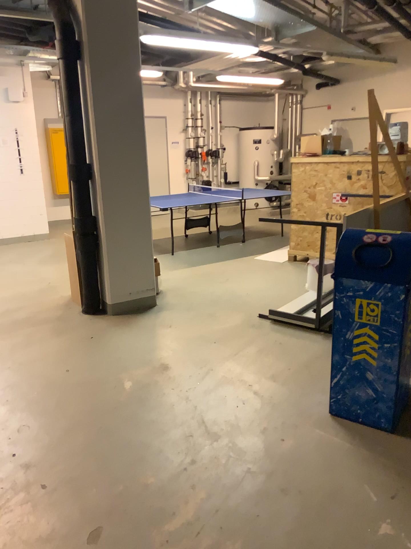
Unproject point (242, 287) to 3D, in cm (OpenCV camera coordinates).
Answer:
(41, 21, 497)

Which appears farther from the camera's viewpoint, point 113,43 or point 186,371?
point 113,43

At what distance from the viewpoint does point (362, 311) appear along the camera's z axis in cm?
242

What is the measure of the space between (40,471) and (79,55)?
3249 mm

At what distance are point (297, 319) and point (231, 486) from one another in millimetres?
2037

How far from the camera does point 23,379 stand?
3.19 meters

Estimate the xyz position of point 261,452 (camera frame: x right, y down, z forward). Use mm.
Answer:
(292, 948, 2346)

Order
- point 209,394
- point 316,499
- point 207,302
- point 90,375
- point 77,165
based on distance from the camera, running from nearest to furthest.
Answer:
point 316,499, point 209,394, point 90,375, point 77,165, point 207,302

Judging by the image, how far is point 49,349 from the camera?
3.63m

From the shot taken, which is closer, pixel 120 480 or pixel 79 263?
pixel 120 480

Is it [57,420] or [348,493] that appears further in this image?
[57,420]

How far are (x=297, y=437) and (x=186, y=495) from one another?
2.30 feet

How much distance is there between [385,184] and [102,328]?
276 cm

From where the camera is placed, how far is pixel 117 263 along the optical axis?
430cm

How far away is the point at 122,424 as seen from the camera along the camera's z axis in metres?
2.62

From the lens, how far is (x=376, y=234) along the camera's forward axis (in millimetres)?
2434

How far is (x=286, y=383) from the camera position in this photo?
3014mm

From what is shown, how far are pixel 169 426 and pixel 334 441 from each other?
91cm

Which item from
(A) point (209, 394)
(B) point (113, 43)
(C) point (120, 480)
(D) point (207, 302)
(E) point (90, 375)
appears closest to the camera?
(C) point (120, 480)

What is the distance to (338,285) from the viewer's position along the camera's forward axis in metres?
2.49

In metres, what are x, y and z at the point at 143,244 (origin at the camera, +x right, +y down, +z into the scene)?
(-0.59, -0.23, 4.41)

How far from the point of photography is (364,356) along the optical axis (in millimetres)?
2471

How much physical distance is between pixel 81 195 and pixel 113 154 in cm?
47
